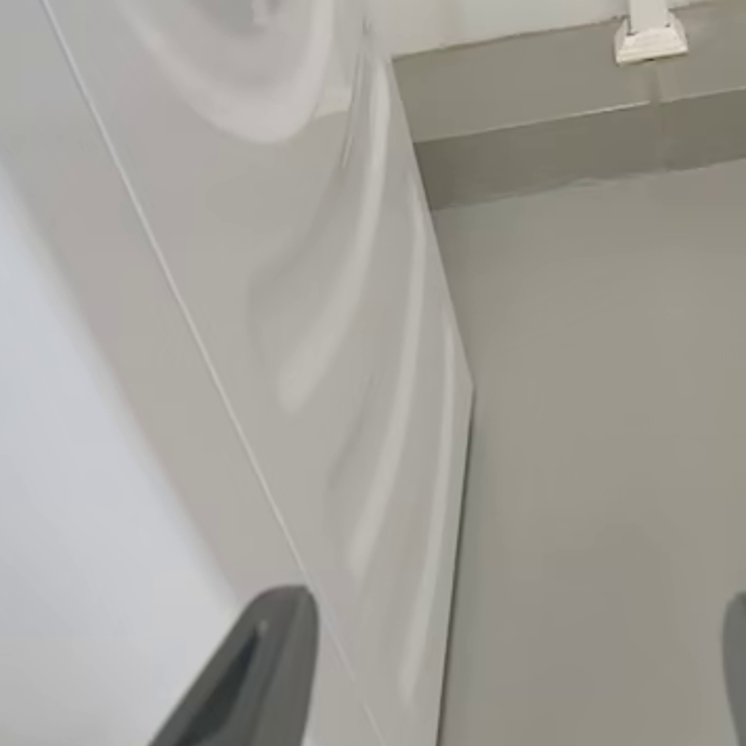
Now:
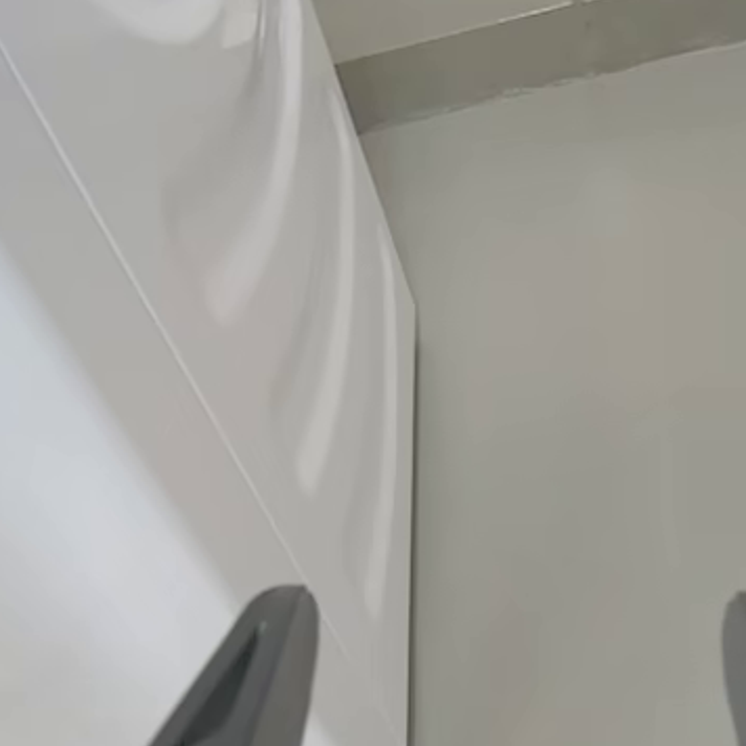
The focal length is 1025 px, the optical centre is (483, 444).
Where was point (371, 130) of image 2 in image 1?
[444, 208]
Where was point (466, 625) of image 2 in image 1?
[495, 711]
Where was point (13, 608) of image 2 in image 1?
[64, 668]
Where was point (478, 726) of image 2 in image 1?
out of view
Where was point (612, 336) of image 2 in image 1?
[664, 432]
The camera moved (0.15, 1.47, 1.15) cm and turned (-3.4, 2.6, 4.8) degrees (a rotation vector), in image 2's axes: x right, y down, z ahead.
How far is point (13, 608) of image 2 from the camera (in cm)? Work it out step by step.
Same point in image 1: (64, 668)
Lens distortion: small
Corrected for the turn = (64, 668) rotated by (3.4, -2.6, -4.8) degrees = (32, 645)
Shift in y = 645 - 608 = 37 px
Pixels from centre = 645 - 444 = 201 px
Depth = (focal length · move down - pixels from centre · move ahead) / shift = (1025 · 1.47 - 201 · 1.15) / 37 = (1506.75 - 231.15) / 37 = 1275.6 / 37 = 34.5 cm
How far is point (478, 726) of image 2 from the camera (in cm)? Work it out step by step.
Same point in image 1: out of view, so can't triangulate
Depth ≈ 51.8 cm
